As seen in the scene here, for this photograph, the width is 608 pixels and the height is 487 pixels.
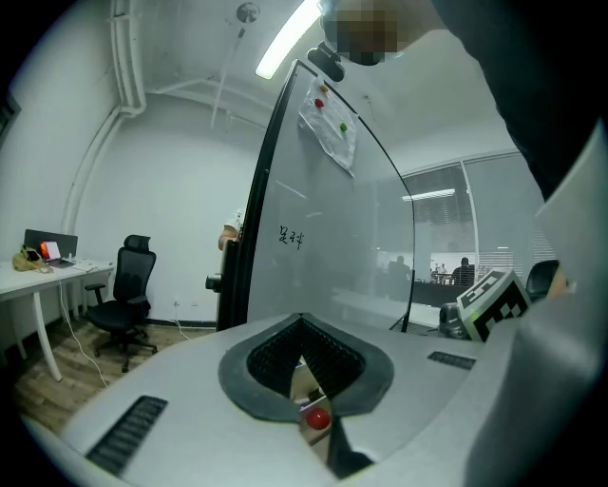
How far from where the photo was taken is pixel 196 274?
1.651 metres

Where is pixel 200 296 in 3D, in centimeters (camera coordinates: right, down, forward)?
(-140.5, 72.3, 166.8)

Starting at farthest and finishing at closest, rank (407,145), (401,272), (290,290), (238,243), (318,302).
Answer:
(407,145) > (401,272) > (318,302) > (290,290) > (238,243)

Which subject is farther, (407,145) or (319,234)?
(407,145)

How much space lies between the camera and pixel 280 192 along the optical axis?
0.720 ft

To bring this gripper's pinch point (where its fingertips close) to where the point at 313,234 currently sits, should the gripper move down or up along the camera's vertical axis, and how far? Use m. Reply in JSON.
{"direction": "up", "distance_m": 0.071}

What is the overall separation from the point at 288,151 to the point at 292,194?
0.266ft

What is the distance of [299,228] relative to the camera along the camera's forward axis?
0.797 feet

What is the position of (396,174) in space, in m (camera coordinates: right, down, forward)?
(0.547, -0.406, 0.702)

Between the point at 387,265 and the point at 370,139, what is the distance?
523 mm

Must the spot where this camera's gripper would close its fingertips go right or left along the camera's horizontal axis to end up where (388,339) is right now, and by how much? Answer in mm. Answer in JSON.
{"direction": "right", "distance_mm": 36}

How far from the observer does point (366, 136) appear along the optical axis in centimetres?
45.5

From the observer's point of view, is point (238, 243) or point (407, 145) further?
point (407, 145)

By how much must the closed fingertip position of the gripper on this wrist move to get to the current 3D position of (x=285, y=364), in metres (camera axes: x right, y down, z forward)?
(-0.019, 0.023, -0.035)

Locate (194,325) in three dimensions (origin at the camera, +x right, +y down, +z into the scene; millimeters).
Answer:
(-1516, 1145, 1557)

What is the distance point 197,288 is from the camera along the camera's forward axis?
164.4 centimetres

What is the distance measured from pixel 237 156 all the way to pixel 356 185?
2.383 meters

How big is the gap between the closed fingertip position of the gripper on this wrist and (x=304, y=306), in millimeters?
152

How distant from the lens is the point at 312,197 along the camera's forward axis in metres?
0.263

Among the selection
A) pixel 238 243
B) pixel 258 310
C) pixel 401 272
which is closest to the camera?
pixel 238 243

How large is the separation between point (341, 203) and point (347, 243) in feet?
0.316

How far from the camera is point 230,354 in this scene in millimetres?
50

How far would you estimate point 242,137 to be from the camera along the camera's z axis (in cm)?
202.7

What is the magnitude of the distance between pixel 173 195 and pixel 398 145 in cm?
332.0

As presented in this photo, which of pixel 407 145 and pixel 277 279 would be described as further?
pixel 407 145

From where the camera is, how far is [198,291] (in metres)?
1.650

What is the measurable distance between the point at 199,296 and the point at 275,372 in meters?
2.218
